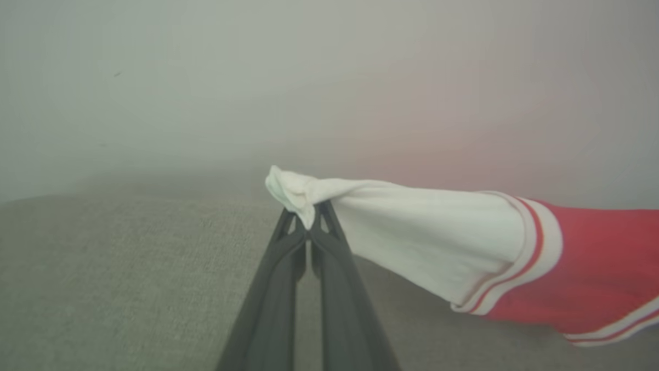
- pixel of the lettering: No lettering in view.
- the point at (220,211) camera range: 22.9 cm.
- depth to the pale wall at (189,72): 29.7 cm.
